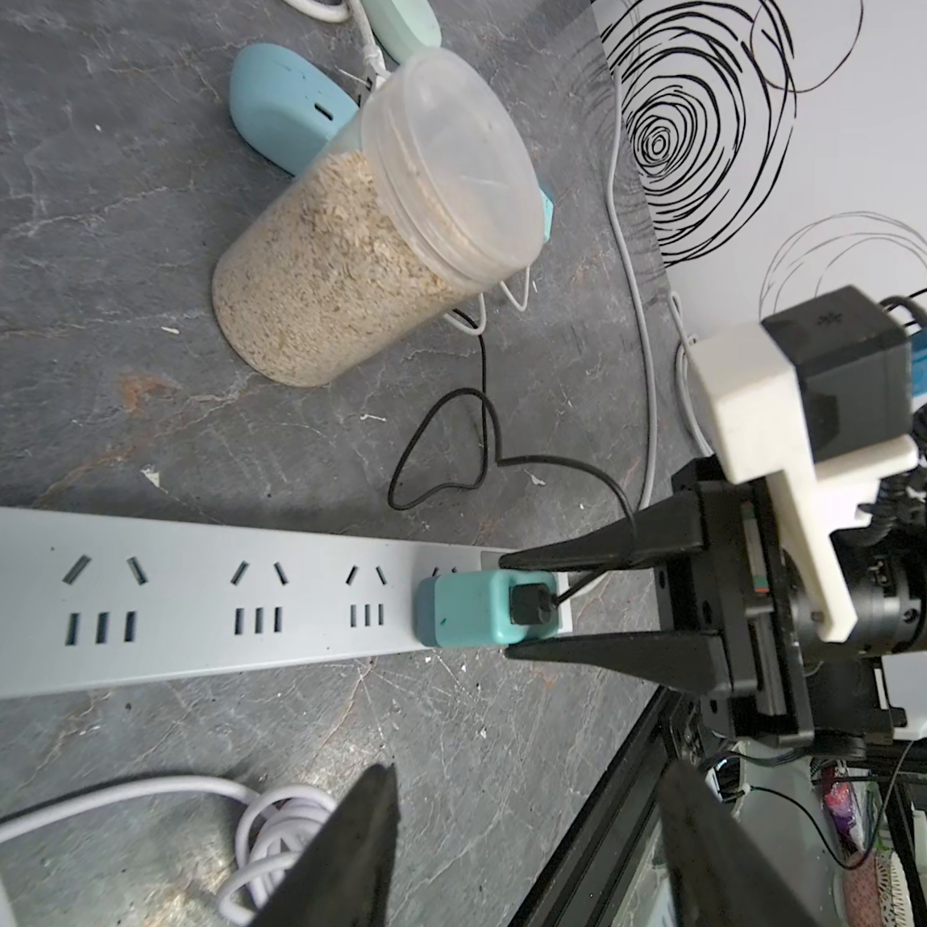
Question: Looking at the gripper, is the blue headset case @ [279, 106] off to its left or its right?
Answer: Left

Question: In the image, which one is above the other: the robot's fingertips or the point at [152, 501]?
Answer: The point at [152, 501]

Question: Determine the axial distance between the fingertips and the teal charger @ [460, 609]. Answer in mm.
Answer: Approx. 113 mm

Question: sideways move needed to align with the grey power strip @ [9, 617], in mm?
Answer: 131 mm left

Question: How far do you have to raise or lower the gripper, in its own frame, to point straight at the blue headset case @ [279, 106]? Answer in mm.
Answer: 112 mm up

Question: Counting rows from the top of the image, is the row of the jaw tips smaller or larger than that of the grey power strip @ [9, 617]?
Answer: Larger

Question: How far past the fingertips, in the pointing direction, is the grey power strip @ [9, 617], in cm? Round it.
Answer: Approx. 4 cm

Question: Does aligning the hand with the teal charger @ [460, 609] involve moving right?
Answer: Nope

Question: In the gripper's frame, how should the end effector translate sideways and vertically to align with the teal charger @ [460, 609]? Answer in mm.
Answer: 28 mm left, then 63 mm down

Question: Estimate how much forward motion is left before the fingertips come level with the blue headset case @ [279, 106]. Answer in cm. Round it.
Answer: Approx. 21 cm

